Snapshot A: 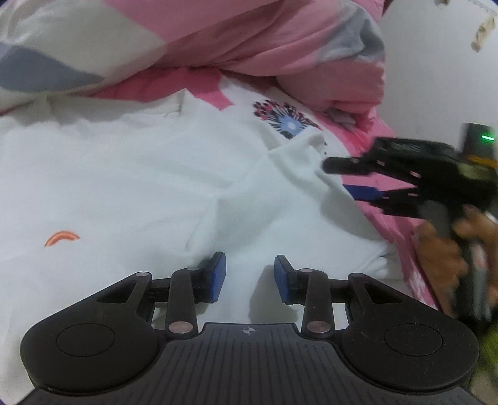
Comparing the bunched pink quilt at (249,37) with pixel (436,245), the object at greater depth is the bunched pink quilt at (249,37).
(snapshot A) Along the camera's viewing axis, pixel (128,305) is 6.6 centimetres out.
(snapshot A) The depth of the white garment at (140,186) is 14.9 centimetres.
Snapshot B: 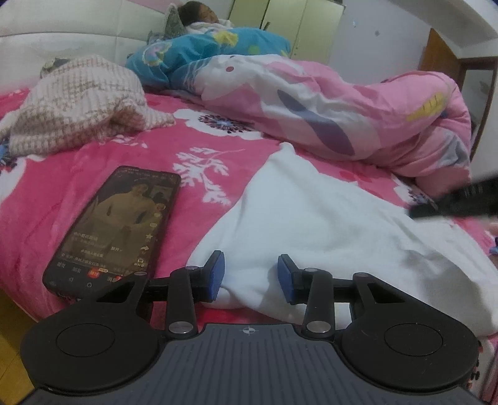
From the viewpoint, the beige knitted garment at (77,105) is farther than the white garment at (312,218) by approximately 4.4 centimetres.
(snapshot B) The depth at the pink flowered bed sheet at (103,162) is 21.1 centimetres.
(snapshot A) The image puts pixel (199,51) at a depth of 27.2 centimetres.
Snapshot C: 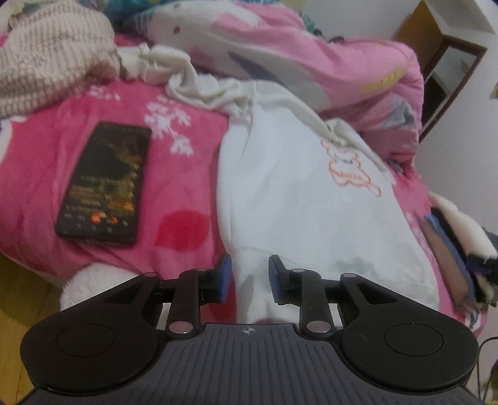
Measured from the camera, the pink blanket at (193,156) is 26.2 centimetres away.
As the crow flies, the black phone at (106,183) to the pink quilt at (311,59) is 48.2 centimetres.
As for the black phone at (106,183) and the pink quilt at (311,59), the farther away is the pink quilt.
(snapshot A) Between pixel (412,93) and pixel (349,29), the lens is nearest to pixel (349,29).
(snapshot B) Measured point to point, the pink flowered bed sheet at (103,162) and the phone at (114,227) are 10.8 centimetres apart.
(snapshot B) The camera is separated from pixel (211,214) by 19.6 centimetres.
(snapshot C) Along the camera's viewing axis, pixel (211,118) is 34.6 centimetres out.
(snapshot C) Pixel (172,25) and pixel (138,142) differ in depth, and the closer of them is pixel (138,142).
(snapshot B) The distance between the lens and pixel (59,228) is 12.7 centimetres.
